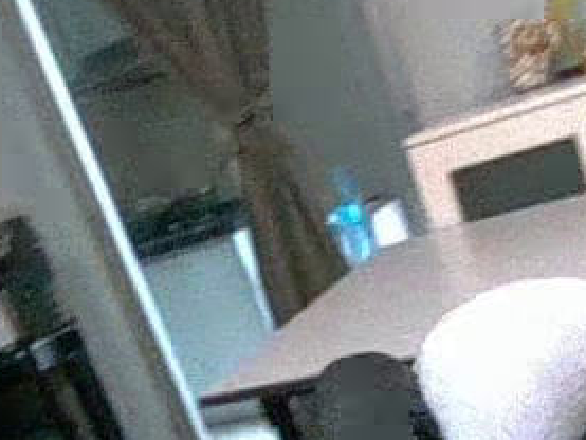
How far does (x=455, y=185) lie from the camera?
145.0 cm

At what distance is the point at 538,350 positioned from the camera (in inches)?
2.93

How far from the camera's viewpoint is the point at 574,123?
4.397 ft

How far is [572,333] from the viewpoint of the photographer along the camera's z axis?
7.7 centimetres
